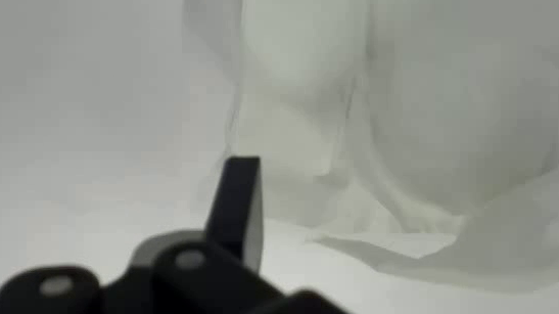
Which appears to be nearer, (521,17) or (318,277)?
(521,17)

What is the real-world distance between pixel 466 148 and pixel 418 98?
0.027 meters

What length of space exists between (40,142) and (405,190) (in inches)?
5.03

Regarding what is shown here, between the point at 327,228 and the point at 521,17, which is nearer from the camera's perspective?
the point at 521,17

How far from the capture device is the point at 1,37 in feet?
0.803

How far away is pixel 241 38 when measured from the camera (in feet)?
0.817

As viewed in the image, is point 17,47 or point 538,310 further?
point 538,310

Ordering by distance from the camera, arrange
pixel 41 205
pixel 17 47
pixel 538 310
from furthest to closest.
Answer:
pixel 538 310, pixel 41 205, pixel 17 47

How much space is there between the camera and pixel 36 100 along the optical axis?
254mm

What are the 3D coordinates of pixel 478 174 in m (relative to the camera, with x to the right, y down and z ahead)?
(0.073, 0.006, 0.272)

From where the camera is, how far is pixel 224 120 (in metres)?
0.260

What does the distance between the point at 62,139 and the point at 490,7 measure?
0.152m

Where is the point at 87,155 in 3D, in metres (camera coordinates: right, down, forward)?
(-0.065, -0.001, 0.262)

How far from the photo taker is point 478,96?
262 millimetres

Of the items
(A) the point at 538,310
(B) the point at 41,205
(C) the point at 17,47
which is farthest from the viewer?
(A) the point at 538,310

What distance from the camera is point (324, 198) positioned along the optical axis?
0.884ft

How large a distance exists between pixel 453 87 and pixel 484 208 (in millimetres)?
45

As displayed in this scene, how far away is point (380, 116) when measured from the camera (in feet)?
0.860

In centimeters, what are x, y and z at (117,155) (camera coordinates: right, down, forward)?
(-5.5, -0.1, 26.3)

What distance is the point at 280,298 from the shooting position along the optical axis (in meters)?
0.103

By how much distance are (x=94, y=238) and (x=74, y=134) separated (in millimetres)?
40

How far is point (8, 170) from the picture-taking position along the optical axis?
26.3 centimetres

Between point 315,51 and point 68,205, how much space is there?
0.101 metres
